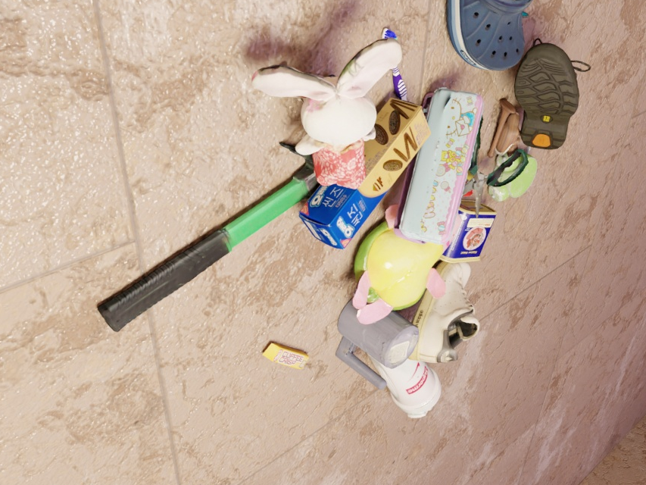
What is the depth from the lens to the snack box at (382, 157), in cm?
88.2
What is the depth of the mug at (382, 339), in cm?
109.8
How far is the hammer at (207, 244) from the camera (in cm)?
81.4
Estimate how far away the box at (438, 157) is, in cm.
96.5
